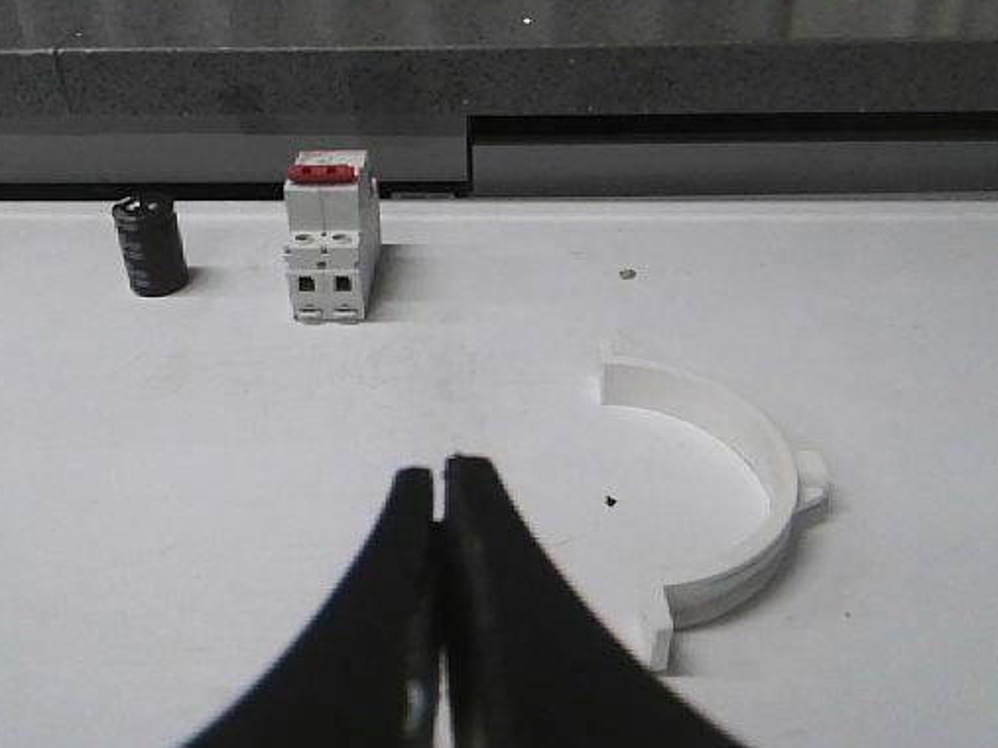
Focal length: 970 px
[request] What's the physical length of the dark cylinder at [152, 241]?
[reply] 5.2 cm
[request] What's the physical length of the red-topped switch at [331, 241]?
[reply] 8.3 cm
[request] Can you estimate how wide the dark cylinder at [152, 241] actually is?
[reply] 2.9 cm
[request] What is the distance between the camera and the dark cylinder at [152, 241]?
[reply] 48.2 cm
